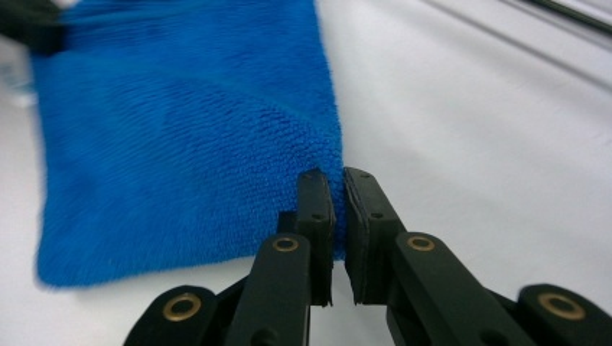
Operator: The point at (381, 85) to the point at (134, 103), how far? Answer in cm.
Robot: 11.9 cm
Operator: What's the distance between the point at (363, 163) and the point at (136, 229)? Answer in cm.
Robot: 10.1 cm
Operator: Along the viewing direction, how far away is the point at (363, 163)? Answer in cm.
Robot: 14.7 cm
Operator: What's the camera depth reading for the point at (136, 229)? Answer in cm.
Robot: 12.4 cm
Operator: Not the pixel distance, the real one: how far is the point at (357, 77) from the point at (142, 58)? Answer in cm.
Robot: 11.5 cm
